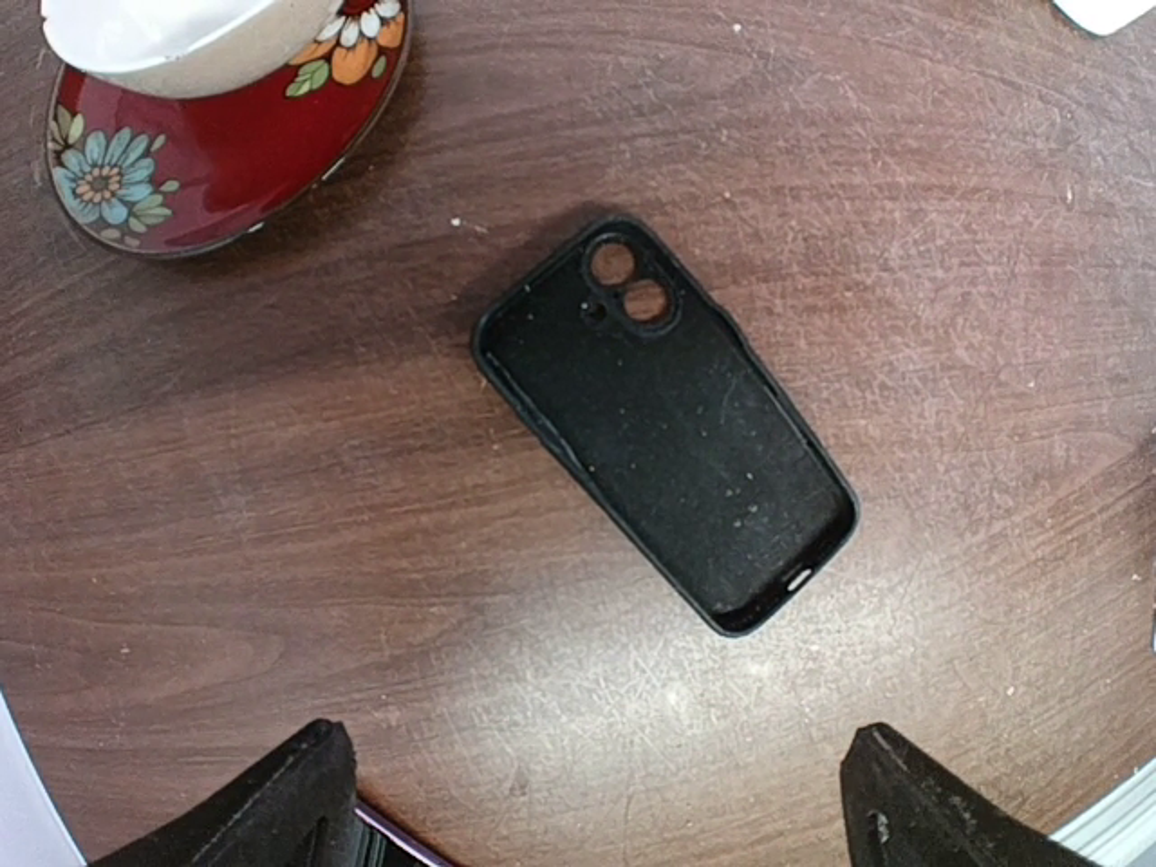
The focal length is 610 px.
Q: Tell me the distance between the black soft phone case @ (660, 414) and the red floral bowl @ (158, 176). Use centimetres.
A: 21.2 cm
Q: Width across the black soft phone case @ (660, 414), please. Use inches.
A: 3.0 in
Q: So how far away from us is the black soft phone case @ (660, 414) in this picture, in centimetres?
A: 21.3 cm
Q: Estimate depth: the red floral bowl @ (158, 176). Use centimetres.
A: 17.2 cm
